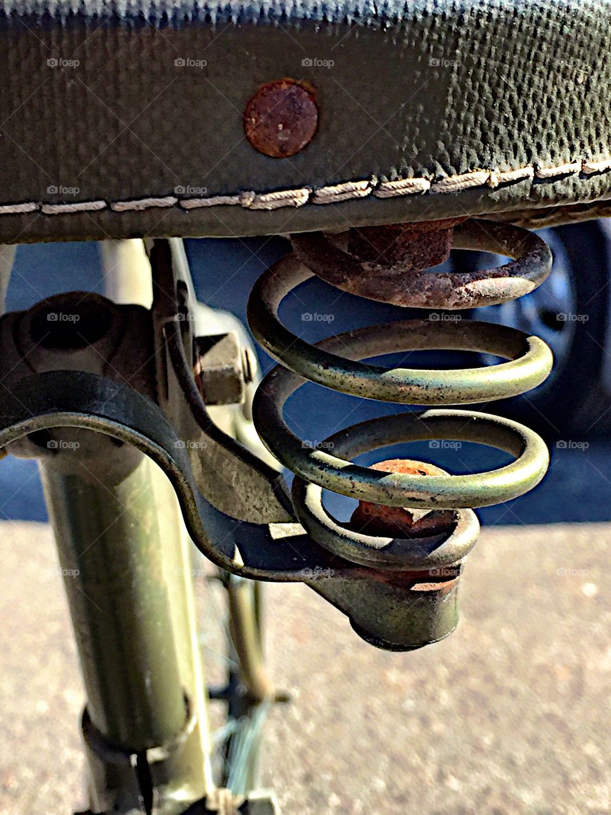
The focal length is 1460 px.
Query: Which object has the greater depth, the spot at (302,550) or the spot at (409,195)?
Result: It would be the spot at (302,550).
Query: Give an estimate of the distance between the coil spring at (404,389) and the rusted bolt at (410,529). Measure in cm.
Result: 4.2cm or so.
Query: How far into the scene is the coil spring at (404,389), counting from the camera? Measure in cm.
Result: I'd estimate 26.3cm.
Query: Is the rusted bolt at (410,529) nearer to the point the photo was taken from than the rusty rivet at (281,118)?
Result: no
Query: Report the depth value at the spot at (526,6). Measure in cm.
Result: It's roughly 23.3cm from the lens.
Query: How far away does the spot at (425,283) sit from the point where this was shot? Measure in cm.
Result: About 26.6cm.
